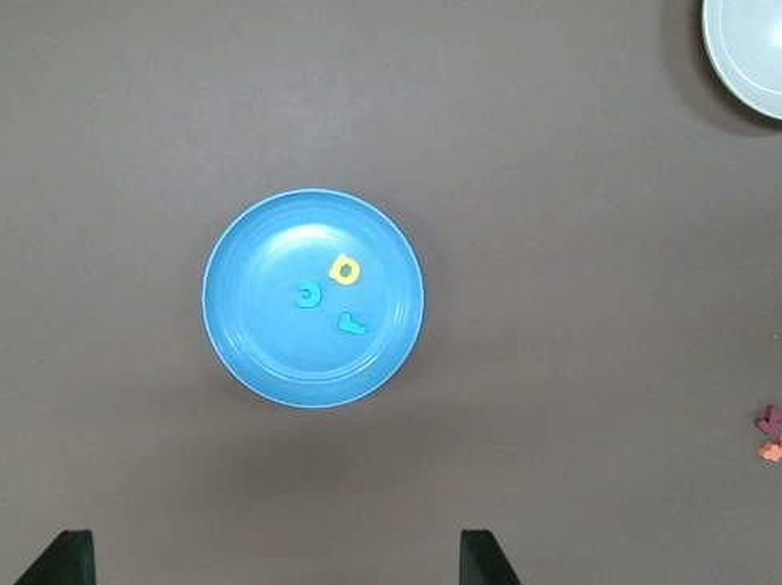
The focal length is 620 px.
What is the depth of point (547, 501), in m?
0.608
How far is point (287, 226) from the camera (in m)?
0.558
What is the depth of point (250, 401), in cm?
59.0
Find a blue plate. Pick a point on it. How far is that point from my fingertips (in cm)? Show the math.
Where the fingertips would meet: pixel (279, 543), depth ≈ 16.4 cm
Blue plate: pixel (311, 282), depth ≈ 56.7 cm
Forward = object depth − fingertip depth = 56.7 − 16.4 = 40.3 cm
Right of the fingertips ≈ 0.4 cm
Down from the fingertips ≈ -8.7 cm
Straight-line distance = √(forward² + right² + down²) = √(40.3² + 0.4² + (-8.7)²) = 41.2 cm
